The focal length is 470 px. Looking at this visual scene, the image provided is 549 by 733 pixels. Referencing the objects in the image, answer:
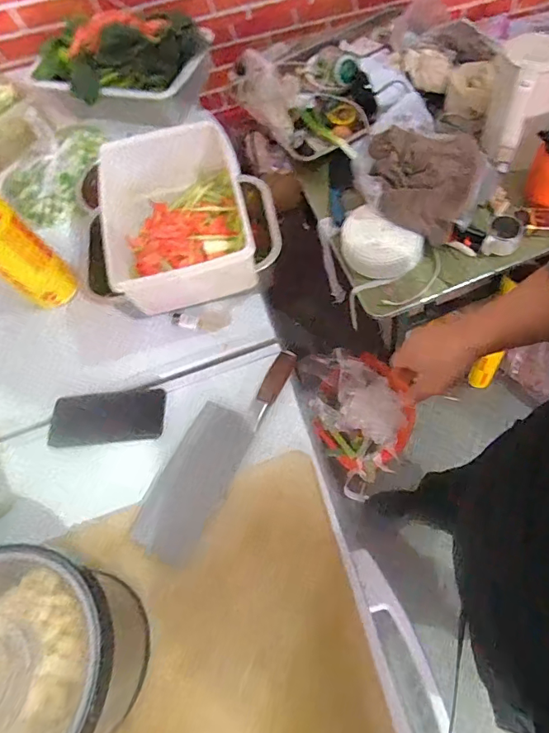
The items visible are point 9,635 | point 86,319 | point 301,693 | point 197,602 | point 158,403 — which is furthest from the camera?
point 86,319

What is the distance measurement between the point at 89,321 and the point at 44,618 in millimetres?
441

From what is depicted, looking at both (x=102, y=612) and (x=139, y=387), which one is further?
(x=139, y=387)

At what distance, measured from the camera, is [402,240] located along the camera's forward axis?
855mm

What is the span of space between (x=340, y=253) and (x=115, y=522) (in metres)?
0.590

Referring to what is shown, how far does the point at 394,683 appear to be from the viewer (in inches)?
22.31

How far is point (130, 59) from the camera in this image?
94.5cm

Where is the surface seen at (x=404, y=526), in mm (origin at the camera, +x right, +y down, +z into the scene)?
(372, 435, 1286)

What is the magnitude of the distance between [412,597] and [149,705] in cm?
83.6

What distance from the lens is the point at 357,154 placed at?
96.6 cm

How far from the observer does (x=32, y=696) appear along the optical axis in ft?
1.706

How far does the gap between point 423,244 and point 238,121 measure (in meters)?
0.970

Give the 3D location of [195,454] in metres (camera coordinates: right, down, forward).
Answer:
(-0.100, 0.119, 0.705)

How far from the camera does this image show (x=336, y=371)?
1.252 metres

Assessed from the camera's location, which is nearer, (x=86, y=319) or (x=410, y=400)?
(x=86, y=319)

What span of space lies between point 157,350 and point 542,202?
78.5cm

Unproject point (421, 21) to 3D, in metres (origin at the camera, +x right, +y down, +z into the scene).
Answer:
(0.488, -1.148, 1.384)

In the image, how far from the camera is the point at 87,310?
858 mm

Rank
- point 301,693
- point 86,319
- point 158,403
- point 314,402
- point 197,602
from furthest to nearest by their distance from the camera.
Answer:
point 314,402 > point 86,319 > point 158,403 > point 197,602 > point 301,693

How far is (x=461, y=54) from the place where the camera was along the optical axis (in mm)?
932

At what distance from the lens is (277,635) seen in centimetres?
61.1

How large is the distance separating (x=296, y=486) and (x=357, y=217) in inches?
20.49

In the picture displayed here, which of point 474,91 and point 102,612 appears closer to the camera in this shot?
point 102,612
